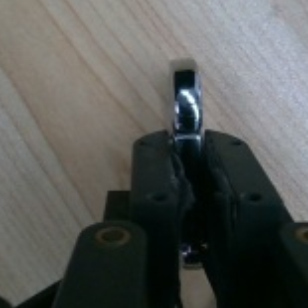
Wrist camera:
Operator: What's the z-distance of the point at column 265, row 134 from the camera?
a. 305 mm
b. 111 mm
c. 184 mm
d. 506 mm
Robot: b.
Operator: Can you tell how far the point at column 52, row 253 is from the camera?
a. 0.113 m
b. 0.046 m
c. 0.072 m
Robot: a.
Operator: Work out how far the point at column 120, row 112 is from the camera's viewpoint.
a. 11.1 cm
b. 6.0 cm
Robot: a.
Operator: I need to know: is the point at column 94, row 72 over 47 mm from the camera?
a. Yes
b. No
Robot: a.
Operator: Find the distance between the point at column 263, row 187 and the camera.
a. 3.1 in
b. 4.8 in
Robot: a.
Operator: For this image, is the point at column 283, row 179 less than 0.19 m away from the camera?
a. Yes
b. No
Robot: a.
